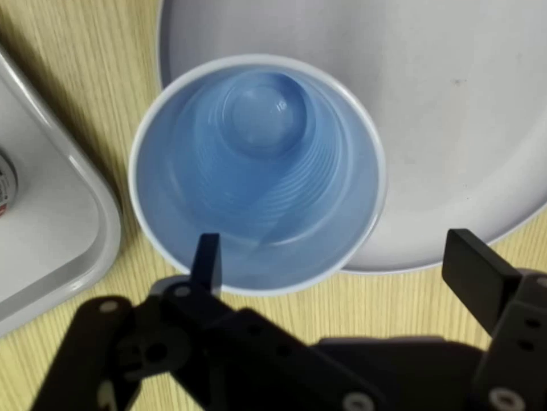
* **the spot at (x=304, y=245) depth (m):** 0.183
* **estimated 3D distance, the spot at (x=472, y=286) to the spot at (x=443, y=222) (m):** 0.148
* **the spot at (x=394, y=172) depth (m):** 0.271
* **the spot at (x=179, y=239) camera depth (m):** 0.171
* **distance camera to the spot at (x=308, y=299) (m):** 0.310
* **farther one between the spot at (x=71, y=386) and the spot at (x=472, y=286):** spot at (x=472, y=286)
